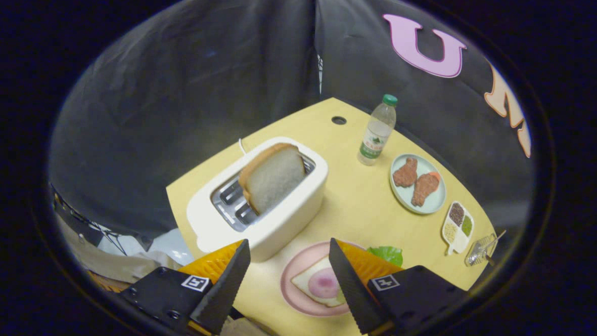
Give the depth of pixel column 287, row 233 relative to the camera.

About 24.7 centimetres.

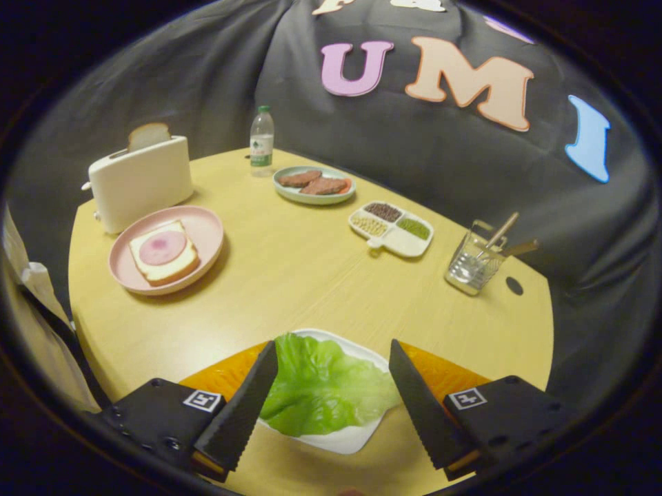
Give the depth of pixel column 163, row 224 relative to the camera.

About 33.5 centimetres.

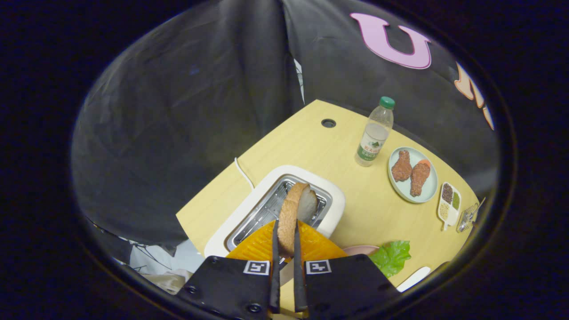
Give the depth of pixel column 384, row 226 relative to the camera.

About 26.7 centimetres.

